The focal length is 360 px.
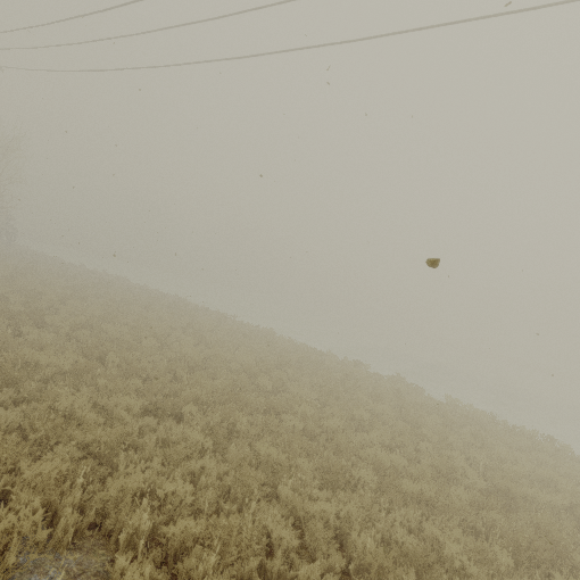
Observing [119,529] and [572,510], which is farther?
[572,510]

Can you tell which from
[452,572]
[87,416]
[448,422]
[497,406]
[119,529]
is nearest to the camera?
[119,529]

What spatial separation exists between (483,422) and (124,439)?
13.2m

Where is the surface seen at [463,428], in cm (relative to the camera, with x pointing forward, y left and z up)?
(1339, -625, -497)

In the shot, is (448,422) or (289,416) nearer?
(289,416)

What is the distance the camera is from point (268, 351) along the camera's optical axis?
17.9 m

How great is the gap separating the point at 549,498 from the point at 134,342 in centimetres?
1228

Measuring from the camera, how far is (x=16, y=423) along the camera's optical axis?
6.09 m

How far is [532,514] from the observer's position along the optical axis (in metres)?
7.50

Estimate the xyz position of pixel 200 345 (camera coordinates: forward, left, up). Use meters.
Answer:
(15.36, 3.73, -2.30)

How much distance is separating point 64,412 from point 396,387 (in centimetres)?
1319

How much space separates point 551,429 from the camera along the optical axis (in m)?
19.2

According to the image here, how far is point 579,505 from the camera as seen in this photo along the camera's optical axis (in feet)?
28.9

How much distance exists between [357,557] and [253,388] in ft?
21.7

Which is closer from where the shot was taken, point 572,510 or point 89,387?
point 89,387

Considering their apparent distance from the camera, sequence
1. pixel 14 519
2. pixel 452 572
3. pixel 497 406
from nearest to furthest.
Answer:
pixel 14 519 → pixel 452 572 → pixel 497 406

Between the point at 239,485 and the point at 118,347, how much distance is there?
7946 mm
